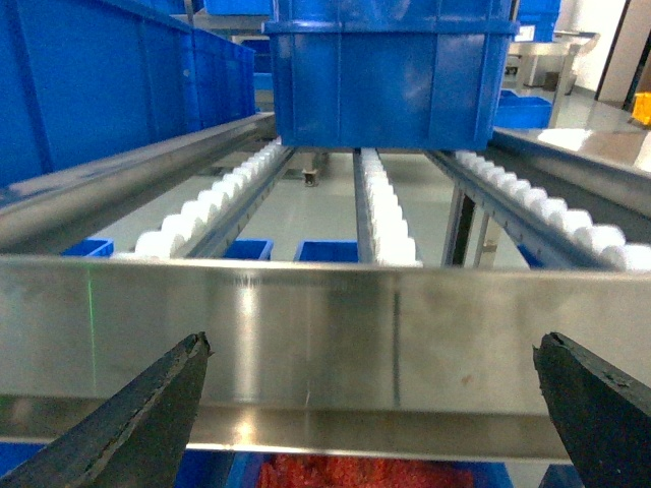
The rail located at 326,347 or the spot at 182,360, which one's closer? The spot at 182,360
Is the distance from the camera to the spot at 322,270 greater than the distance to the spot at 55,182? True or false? False
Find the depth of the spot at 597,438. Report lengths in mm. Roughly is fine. 81mm
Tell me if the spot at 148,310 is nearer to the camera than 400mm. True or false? True
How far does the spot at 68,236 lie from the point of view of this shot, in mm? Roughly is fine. 281mm
